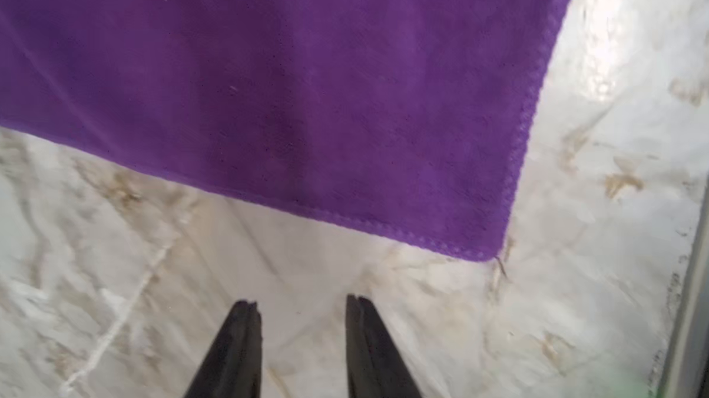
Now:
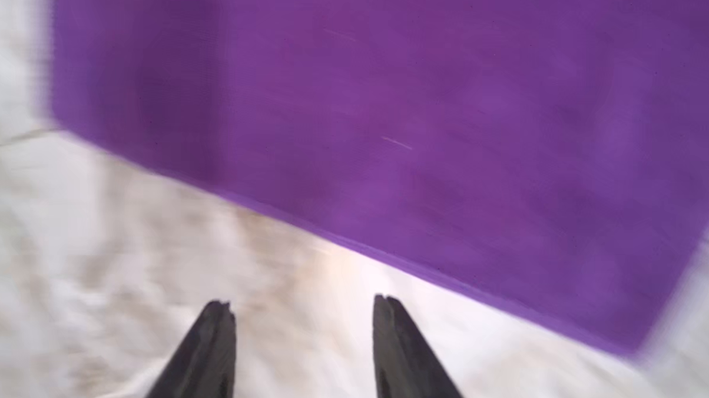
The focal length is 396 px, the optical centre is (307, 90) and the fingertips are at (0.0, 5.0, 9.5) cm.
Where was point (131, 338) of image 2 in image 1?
[77, 323]
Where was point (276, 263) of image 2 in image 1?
[155, 239]
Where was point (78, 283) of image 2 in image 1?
[26, 284]
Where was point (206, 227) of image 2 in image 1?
[97, 218]
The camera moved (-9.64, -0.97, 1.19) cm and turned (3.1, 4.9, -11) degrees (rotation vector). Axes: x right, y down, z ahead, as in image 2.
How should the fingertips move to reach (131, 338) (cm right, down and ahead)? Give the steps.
Match in image 1: (77, 323)
Lens distortion: small
With the camera's turn undone = (77, 323) rotated by (-3.1, -4.9, 11) degrees = (-27, 312)
Disparity in x = -27 - 131 = -158 px
Pixels from centre = -27 - 307 = -334 px
Depth = (focal length * move right - pixels from centre * move ahead) / disparity = (396 * (-9.64) - (-334) * 1.19) / (-158) = (-3817.44 - (-397.46)) / (-158) = -3419.98 / (-158) = 21.6 cm
Right of the camera: about -9.6 cm
Down from the camera: about 12.7 cm
Offset = (right, down, depth) - fingertips = (-9.6, 12.7, 21.6) - (0.0, 5.0, 9.5) = (-9.6, 7.7, 12.1) cm
Would closing now pinch that exact spot? no
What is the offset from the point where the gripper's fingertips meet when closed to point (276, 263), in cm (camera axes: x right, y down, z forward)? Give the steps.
Match in image 1: (155, 239)
Lens distortion: small
With the camera's turn undone = (155, 239) rotated by (-3.1, -4.9, 11) degrees = (81, 233)
Disparity in x = 81 - 276 = -195 px
Pixels from centre = 81 - 307 = -226 px
Depth = (focal length * move right - pixels from centre * move ahead) / disparity = (396 * (-9.64) - (-226) * 1.19) / (-195) = (-3817.44 - (-268.94)) / (-195) = -3548.5 / (-195) = 18.2 cm
Right of the camera: about -1.4 cm
Down from the camera: about 7.4 cm
Offset = (right, down, depth) - fingertips = (-1.4, 7.4, 18.2) - (0.0, 5.0, 9.5) = (-1.4, 2.4, 8.7) cm
Would closing now pinch that exact spot? no
